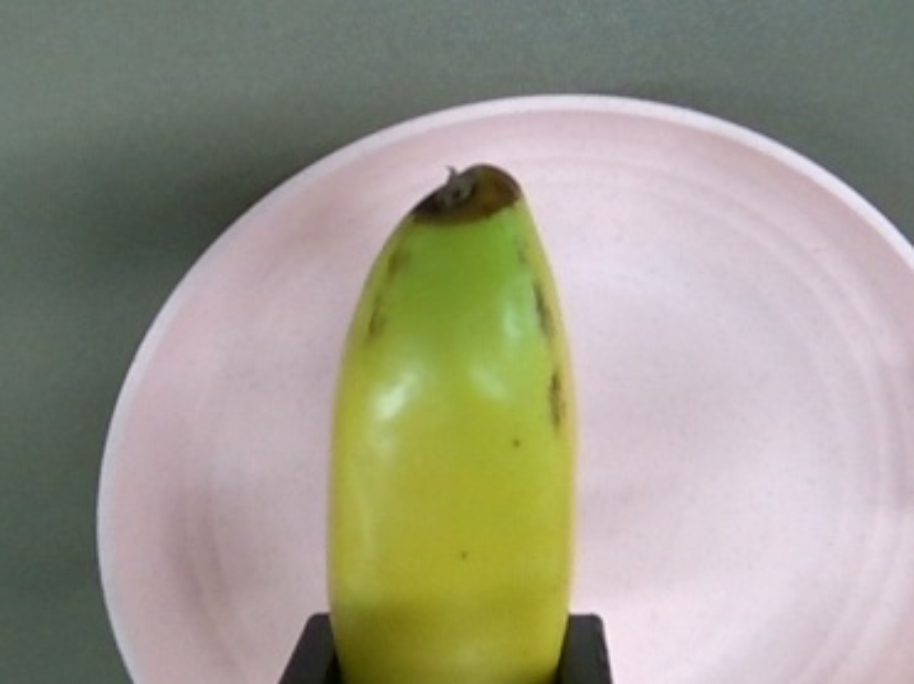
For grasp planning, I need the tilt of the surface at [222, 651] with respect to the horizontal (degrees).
24

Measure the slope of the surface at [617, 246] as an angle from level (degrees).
11

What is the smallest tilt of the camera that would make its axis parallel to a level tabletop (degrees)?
73

